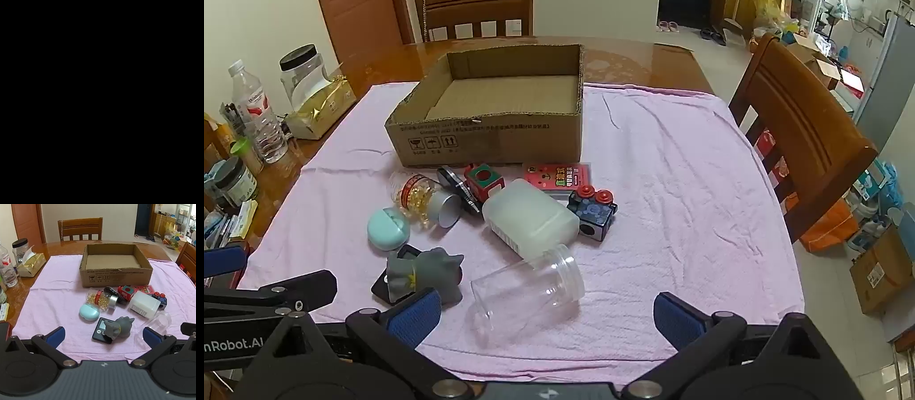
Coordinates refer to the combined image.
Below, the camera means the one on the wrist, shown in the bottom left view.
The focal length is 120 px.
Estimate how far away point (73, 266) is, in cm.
51.8
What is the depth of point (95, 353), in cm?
27.1
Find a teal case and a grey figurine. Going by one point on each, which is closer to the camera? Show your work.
Teal case: at (88, 312), depth ≈ 33.1 cm
Grey figurine: at (119, 327), depth ≈ 27.0 cm
Compare the depths: 27.0 < 33.1
Closer to the camera: grey figurine
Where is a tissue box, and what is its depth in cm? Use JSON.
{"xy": [31, 266], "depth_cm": 44.4}
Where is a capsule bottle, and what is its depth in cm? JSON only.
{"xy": [101, 300], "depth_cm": 34.7}
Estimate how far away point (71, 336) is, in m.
0.299
